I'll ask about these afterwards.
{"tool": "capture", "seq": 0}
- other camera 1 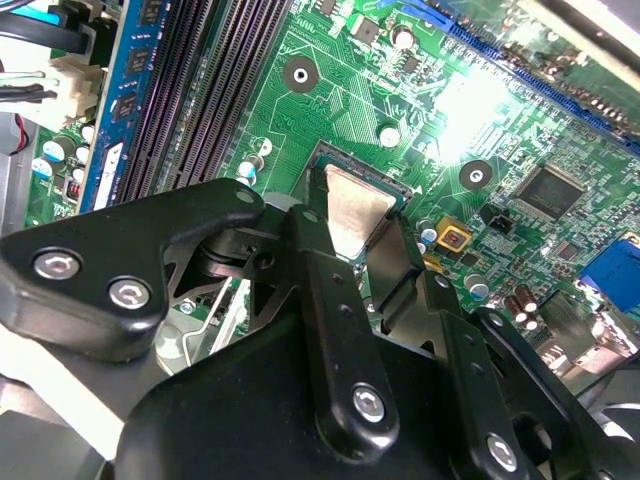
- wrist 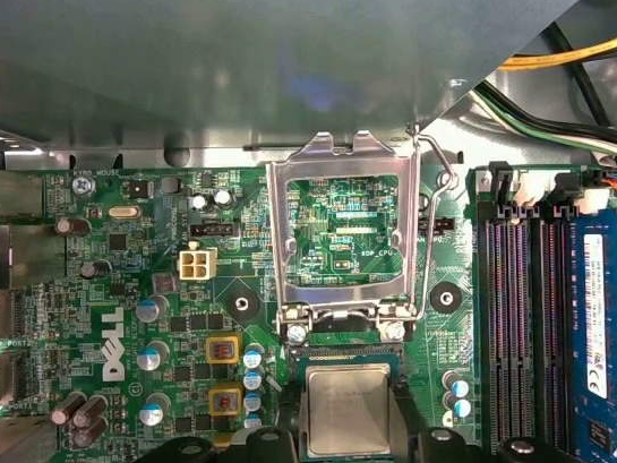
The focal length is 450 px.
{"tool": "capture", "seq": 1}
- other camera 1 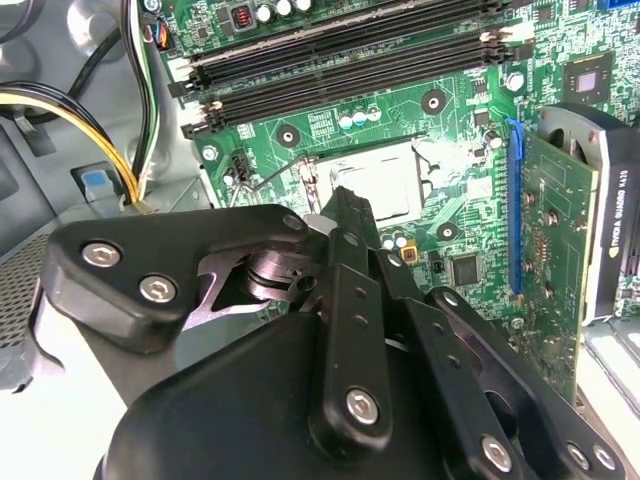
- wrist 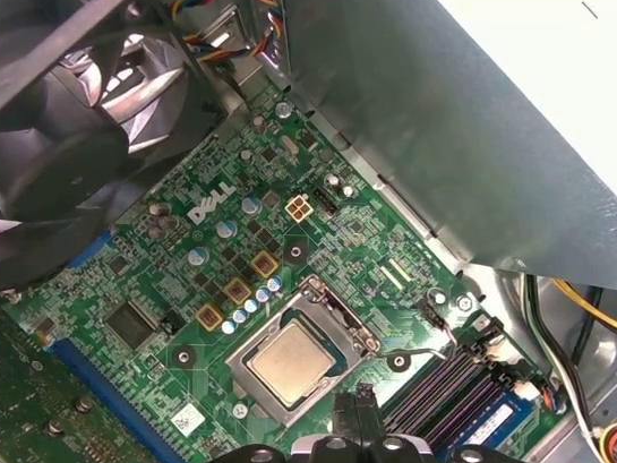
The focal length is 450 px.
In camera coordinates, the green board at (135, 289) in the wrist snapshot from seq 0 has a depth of 16.4 centimetres.
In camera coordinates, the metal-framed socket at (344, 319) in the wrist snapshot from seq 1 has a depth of 22.1 centimetres.
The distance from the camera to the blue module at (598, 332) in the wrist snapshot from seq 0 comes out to 14.4 centimetres.
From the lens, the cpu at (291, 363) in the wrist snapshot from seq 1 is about 21.8 centimetres away.
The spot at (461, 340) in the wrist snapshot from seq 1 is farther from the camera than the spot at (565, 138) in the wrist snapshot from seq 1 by 14.0 centimetres.
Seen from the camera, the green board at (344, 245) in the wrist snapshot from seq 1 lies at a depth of 22.4 centimetres.
